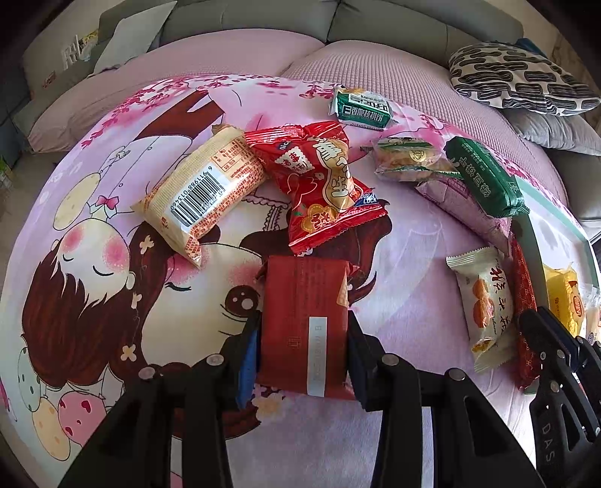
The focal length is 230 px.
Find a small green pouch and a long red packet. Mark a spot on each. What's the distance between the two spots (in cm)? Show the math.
Small green pouch: at (487, 187), depth ~ 12.0 cm
Long red packet: at (305, 302), depth ~ 10.5 cm
Gap across the image ~ 15.1 cm
Depth gap = 12.0 - 10.5 = 1.5 cm
Total distance = sqrt(gap across the image**2 + depth gap**2) = sqrt(15.1**2 + 1.5**2) = 15.2 cm
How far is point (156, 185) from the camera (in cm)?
14.7
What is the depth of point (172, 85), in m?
0.238
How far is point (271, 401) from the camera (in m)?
0.104
